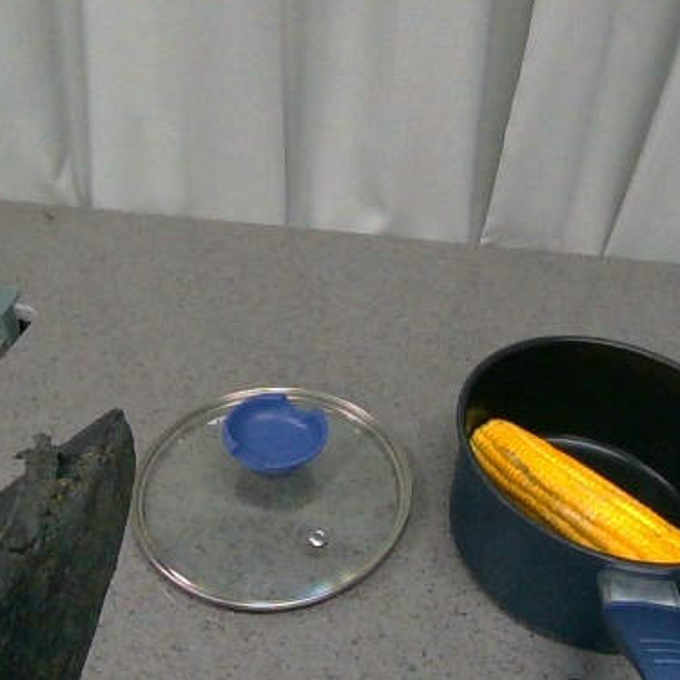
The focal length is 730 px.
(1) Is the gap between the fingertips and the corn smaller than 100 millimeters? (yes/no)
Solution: no
